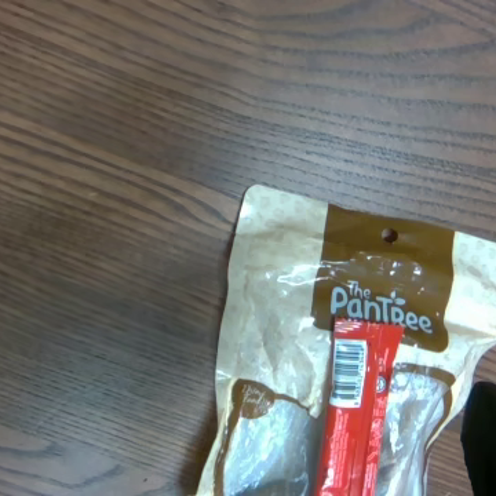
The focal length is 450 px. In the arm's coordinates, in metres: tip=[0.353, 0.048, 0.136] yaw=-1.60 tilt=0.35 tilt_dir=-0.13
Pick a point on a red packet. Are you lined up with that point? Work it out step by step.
Red packet: at (365, 339)
Going straight down, the gripper lands at: (207, 282)
Gap right in the picture ≈ 0.076 m
Gap up in the picture ≈ -0.022 m
Picture right, in the arm's axes = (cos(yaw), sin(yaw)) = (cos(-1.60), sin(-1.60)) = (-0.029, -1.000)
Picture up, in the arm's axes = (-sin(yaw), cos(yaw)) = (1.000, -0.029)
Move = gap right · picture right + gap up · picture up = 0.076 · (-0.029, -1.000) + (-0.022) · (1.000, -0.029) = (-0.024, -0.075) m
Target = tip + move = (0.353, 0.048) + (-0.024, -0.075) = (0.329, -0.027) m
Length of the move = √((-0.024)² + (-0.075)²) = 0.079 m
Lined up (within 0.02 m)? 0.079 ≥ 0.02, so no
